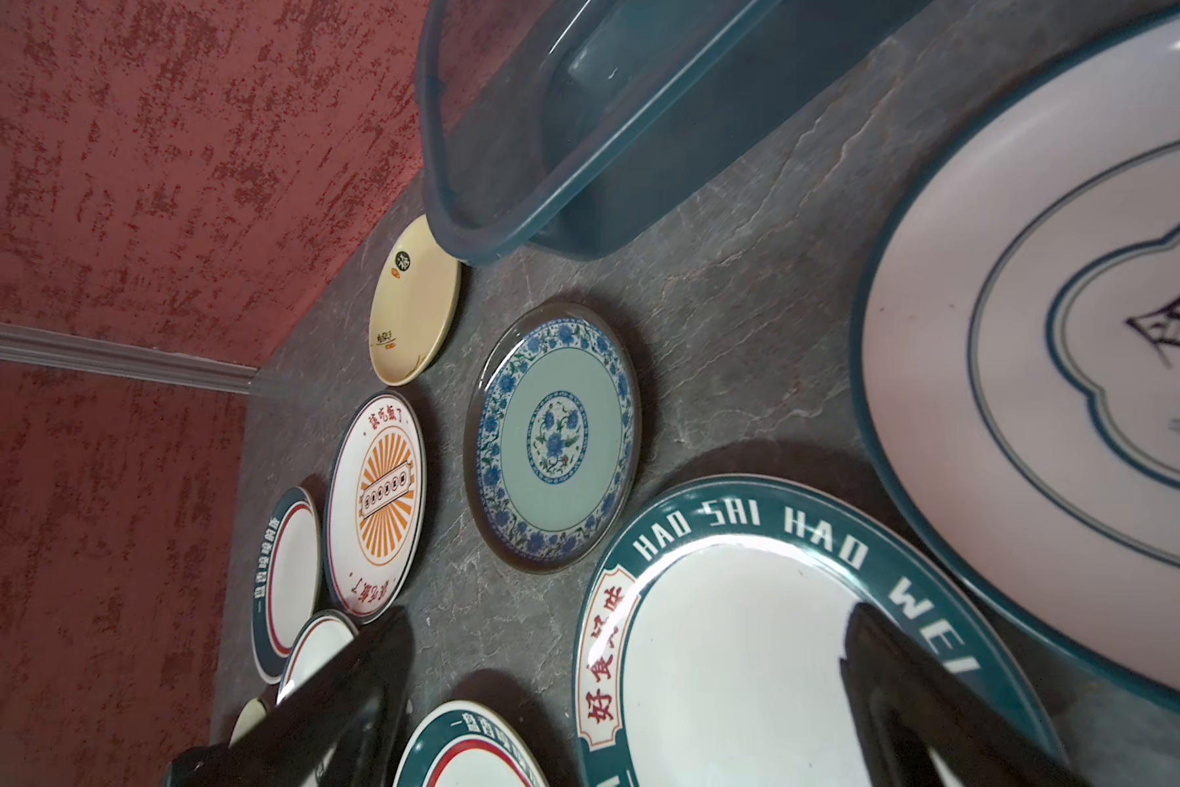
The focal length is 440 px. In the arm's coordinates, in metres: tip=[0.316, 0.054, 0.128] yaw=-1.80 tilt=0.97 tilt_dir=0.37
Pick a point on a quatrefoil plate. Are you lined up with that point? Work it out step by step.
Quatrefoil plate: at (1090, 342)
Where the gripper would land if it went straight down: (791, 580)
Offset right in the picture ≈ 0.100 m
Offset up in the picture ≈ 0.070 m
Picture right, in the arm's axes = (cos(yaw), sin(yaw)) = (cos(-1.80), sin(-1.80)) = (-0.227, -0.974)
Picture up, in the arm's axes = (-sin(yaw), cos(yaw)) = (0.974, -0.227)
Move = offset right × picture right + offset up × picture up = 0.100 × (-0.227, -0.974) + 0.070 × (0.974, -0.227) = (0.045, -0.113) m
Target = tip + move = (0.316, 0.054) + (0.045, -0.113) = (0.361, -0.059) m
Length of the move = √(0.045² + (-0.113)²) = 0.122 m
Lined up (within 0.02 m)? 0.122 ≥ 0.02, so no
